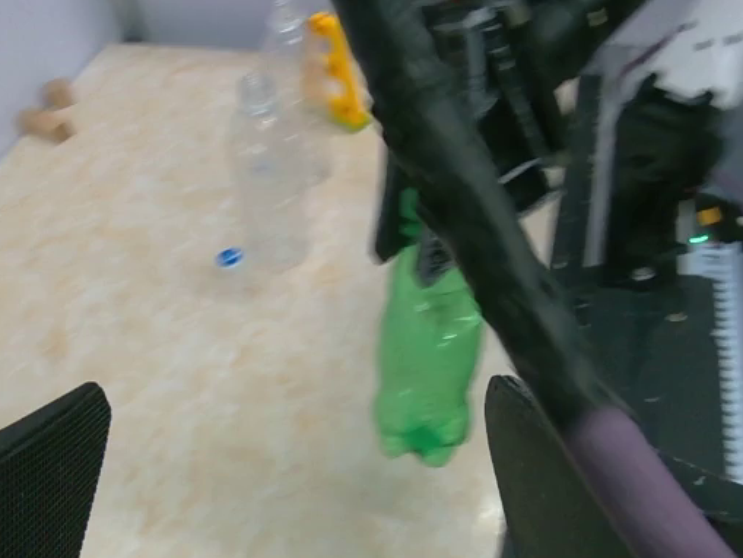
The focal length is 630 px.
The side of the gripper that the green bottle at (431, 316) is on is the right.
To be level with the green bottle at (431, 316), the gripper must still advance 12.9 cm.
